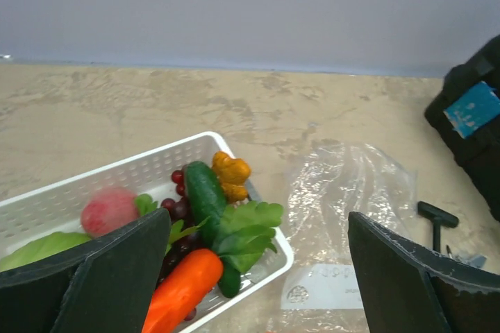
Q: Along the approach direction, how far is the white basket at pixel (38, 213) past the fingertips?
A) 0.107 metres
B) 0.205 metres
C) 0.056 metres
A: A
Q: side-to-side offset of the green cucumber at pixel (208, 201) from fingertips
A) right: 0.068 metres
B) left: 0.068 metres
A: B
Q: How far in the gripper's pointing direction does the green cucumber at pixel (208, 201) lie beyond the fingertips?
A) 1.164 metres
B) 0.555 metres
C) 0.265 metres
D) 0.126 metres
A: D
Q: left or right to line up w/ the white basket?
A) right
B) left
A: B
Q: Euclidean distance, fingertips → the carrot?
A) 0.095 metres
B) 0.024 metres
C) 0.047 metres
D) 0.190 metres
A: D
